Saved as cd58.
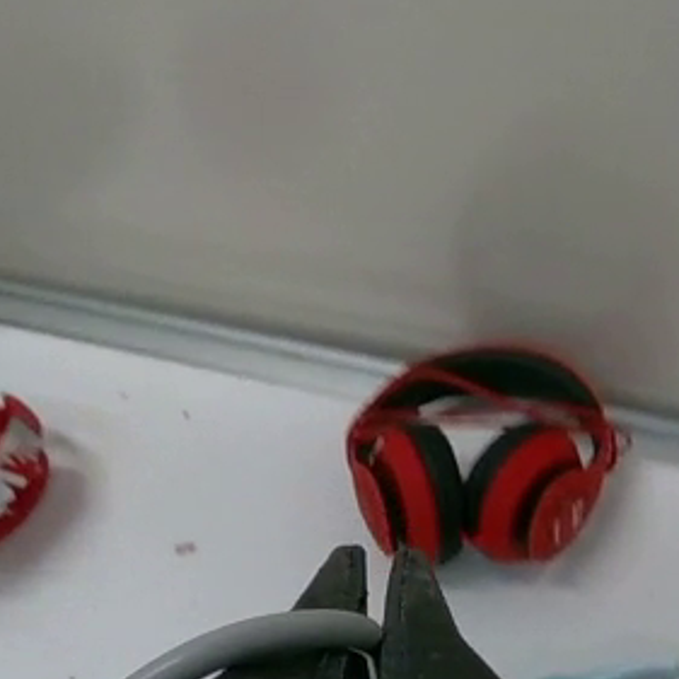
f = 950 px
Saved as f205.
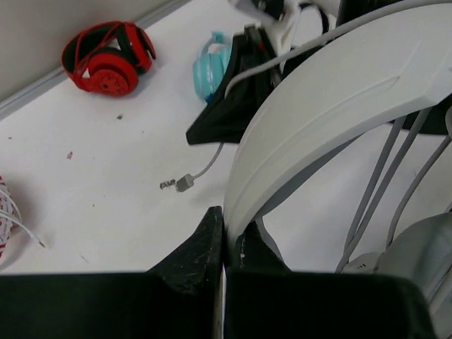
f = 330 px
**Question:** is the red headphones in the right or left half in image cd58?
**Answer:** right

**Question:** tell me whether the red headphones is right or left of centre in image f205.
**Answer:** left

